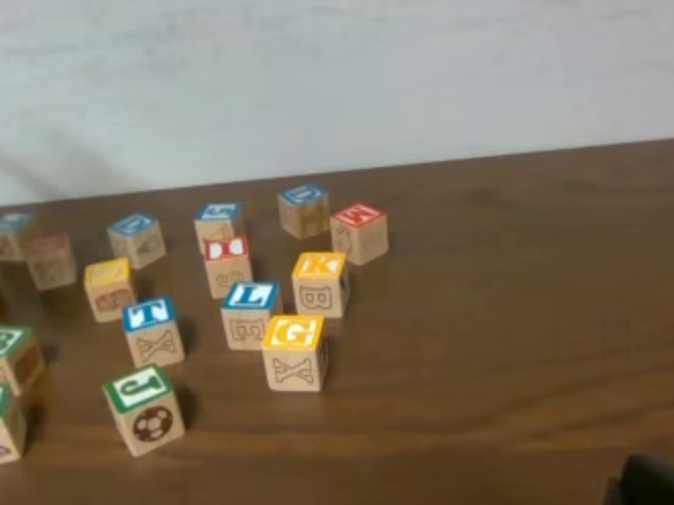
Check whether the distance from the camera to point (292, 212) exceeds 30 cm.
Yes

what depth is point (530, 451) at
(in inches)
12.2 in

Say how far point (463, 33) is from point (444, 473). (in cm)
38.8 cm

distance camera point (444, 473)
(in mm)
301 mm

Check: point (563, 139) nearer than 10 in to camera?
No

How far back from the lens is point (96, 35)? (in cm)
55.4 cm

